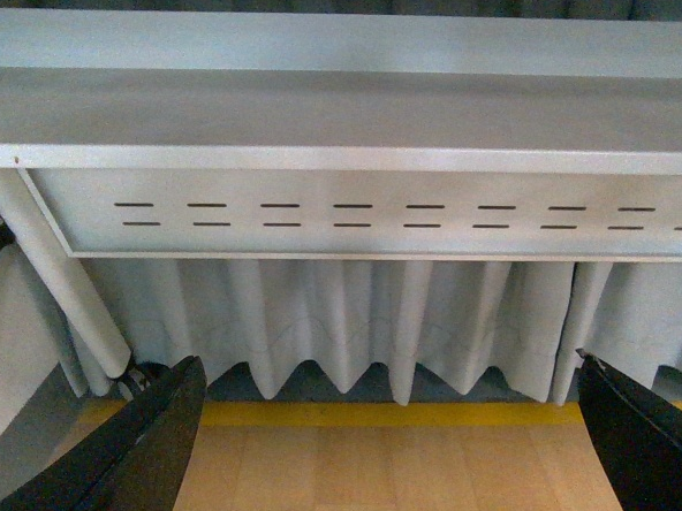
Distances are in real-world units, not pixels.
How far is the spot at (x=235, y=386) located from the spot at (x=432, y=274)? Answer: 0.398 m
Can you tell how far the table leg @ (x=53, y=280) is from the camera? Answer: 0.537 m
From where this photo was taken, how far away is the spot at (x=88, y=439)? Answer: 0.072 m
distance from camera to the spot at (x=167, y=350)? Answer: 0.801 m
